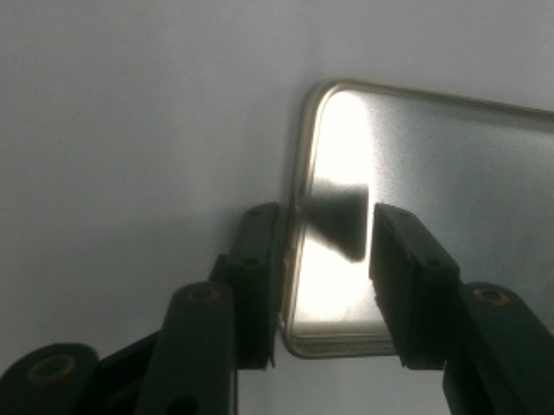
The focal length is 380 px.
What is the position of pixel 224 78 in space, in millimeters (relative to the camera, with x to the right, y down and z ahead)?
(-13, -33, 95)

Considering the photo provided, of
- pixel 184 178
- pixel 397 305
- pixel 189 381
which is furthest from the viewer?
pixel 184 178

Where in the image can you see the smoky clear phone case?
[463,189]

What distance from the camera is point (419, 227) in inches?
3.23

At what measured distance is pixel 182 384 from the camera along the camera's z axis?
4.8cm

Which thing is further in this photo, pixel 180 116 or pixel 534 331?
pixel 180 116

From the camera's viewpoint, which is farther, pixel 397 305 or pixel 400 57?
pixel 400 57

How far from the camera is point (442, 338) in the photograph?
7.0 centimetres

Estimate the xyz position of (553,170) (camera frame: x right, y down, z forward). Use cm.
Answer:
(9.4, -1.3, 12.4)

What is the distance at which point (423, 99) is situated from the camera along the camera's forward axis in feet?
0.352

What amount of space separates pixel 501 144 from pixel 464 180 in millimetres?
16

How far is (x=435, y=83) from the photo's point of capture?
0.107 m

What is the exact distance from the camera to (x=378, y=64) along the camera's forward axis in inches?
4.02

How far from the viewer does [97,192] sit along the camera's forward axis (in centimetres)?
9.7

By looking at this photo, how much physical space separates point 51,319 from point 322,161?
0.282ft

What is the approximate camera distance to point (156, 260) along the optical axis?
0.105 meters

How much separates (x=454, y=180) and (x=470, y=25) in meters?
0.045

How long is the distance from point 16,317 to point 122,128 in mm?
58
